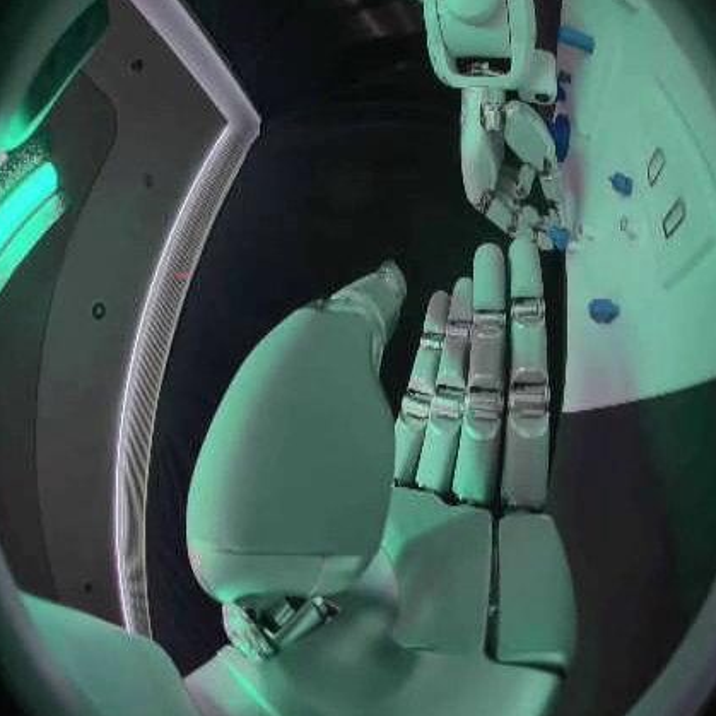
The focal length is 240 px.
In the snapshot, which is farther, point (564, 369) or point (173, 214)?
point (173, 214)

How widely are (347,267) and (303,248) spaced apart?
0.697 feet

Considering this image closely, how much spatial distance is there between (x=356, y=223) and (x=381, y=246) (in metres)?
0.14

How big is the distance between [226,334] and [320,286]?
44.7 cm

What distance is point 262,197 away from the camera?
3.360ft

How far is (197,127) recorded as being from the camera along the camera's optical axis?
97.2 cm

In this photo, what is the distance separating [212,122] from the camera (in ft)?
3.42

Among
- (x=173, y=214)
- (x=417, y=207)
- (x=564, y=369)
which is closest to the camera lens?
(x=564, y=369)

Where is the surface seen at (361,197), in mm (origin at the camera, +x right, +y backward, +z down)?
(9, -794, -477)

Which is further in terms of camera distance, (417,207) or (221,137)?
(221,137)

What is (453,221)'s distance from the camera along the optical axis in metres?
0.65

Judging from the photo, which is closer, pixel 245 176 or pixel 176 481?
pixel 176 481

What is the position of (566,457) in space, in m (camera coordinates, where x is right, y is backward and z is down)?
(0.216, -0.177, 0.085)

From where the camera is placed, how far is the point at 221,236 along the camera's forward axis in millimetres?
1076

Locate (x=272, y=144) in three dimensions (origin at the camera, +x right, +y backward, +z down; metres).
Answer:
(-0.534, -1.153, -1.037)

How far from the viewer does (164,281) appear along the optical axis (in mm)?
980

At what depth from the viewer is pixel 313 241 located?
82.3 cm

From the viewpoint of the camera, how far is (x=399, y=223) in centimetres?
71.5

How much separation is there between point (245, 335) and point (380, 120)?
3.166ft

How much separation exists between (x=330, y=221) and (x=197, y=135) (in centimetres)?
113.1

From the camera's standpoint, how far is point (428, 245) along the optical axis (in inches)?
26.13

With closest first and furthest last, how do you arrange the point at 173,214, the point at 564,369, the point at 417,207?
the point at 564,369 < the point at 417,207 < the point at 173,214

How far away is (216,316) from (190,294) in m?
0.33
